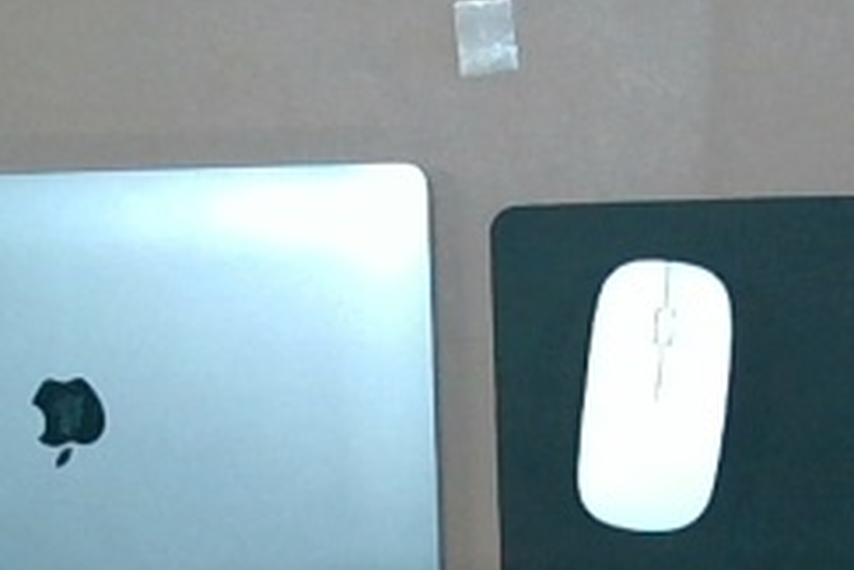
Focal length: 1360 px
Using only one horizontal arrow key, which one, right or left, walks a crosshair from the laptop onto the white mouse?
Right
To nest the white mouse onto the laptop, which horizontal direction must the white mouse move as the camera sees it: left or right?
Left
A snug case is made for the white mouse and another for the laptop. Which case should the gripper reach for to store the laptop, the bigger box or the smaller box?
The bigger box
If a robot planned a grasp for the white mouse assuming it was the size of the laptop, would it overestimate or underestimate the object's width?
Overestimate
